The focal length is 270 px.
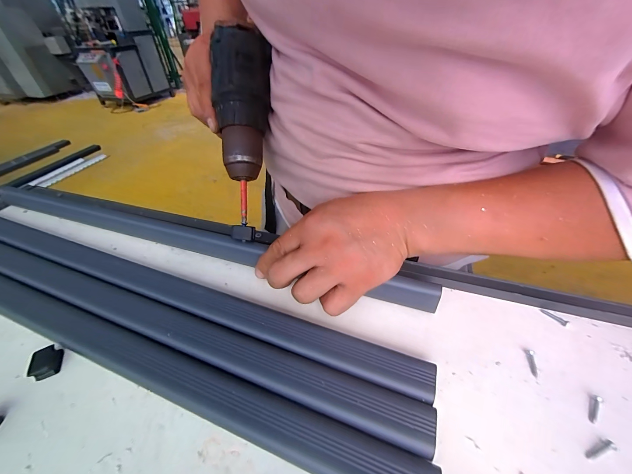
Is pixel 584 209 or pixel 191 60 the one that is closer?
pixel 584 209

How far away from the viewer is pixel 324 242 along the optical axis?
211 millimetres

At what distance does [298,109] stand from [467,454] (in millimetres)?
286

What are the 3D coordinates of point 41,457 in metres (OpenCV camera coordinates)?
(-0.171, 0.137, 0.167)

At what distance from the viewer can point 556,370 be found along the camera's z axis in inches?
7.87

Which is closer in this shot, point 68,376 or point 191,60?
point 68,376

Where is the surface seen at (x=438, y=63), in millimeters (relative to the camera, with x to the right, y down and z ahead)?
(72, -102, 156)

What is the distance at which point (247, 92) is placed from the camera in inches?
9.62

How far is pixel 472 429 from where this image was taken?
0.571 feet

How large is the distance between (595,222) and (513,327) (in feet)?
0.327

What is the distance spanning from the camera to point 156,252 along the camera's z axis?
0.308 m

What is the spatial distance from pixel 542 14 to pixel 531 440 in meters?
0.236

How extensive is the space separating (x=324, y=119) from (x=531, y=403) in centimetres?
26.4

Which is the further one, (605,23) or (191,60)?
(191,60)

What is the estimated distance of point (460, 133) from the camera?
0.590ft

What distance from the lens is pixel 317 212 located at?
21.9 centimetres

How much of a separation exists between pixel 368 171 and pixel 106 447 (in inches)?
10.78

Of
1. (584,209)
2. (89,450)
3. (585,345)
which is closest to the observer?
(89,450)

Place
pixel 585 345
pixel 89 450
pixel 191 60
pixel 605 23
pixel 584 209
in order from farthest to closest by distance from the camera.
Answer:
pixel 191 60, pixel 585 345, pixel 584 209, pixel 89 450, pixel 605 23

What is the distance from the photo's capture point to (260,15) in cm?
23.2

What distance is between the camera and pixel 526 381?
194mm

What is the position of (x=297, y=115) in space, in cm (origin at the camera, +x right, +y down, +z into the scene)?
(-1.7, -11.3, 24.8)

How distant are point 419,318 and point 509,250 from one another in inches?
3.55
